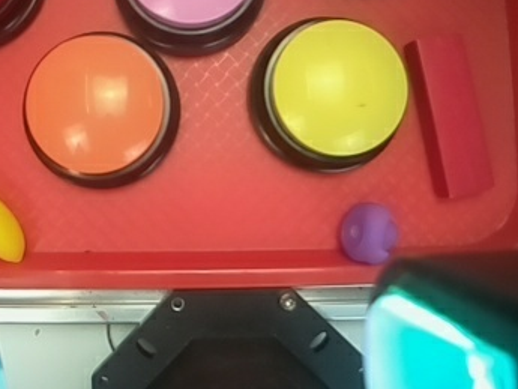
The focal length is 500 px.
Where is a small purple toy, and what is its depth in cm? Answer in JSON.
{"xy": [367, 230], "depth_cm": 25.7}
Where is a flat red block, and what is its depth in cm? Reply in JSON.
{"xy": [449, 116], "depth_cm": 27.3}
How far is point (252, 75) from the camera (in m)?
0.275
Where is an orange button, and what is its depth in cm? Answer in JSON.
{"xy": [98, 102], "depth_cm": 24.8}
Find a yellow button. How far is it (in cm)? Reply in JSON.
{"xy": [337, 89], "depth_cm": 25.0}
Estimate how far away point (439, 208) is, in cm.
28.7
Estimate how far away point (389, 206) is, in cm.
28.7
